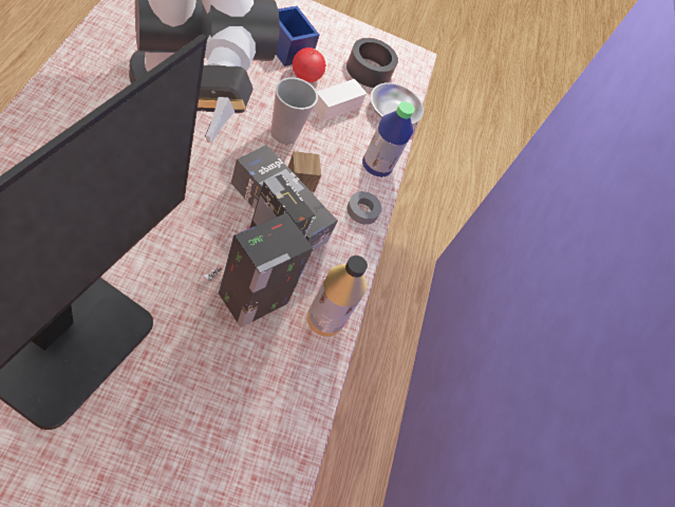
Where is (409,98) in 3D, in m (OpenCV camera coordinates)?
(0.156, -0.337, 1.398)

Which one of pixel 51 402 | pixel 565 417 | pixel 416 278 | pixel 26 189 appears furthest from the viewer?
pixel 416 278

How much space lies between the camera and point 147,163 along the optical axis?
0.805 meters

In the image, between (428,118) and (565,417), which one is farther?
(428,118)

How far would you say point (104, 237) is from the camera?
0.824 metres

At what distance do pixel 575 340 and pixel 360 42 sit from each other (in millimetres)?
779

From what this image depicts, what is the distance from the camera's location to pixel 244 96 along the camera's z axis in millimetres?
997

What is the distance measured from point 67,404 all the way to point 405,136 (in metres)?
0.717

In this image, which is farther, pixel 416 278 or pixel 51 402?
pixel 416 278

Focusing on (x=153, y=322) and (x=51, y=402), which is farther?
(x=153, y=322)

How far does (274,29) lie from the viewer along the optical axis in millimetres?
1052

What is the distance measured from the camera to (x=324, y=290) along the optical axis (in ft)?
3.173

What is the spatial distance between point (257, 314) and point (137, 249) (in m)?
0.223

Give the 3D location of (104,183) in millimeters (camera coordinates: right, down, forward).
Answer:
(-268, -81, 737)

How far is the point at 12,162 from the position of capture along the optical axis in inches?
41.75

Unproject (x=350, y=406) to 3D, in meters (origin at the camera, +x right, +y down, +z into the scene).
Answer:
(0.036, 0.430, 1.810)

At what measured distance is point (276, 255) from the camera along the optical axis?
0.899m

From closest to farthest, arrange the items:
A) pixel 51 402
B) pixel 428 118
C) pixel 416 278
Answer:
1. pixel 51 402
2. pixel 416 278
3. pixel 428 118

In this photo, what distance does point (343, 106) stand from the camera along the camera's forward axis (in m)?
1.312

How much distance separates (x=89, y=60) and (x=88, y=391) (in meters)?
0.662

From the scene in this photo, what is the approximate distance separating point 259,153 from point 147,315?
0.344 meters

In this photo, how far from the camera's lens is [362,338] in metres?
1.936

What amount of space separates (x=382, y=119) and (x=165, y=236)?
0.447m
